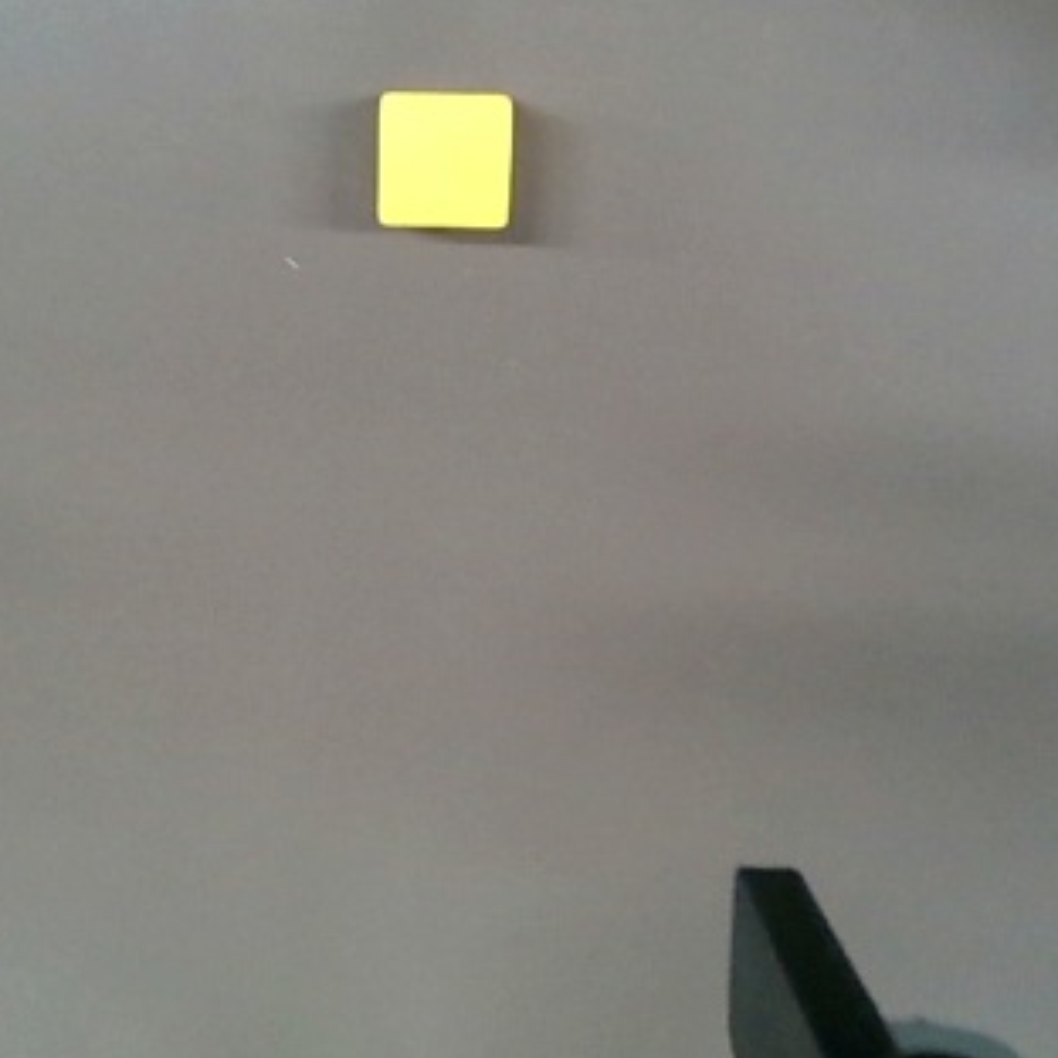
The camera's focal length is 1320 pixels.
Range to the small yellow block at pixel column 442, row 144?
489 mm
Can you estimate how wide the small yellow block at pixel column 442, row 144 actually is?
49 mm
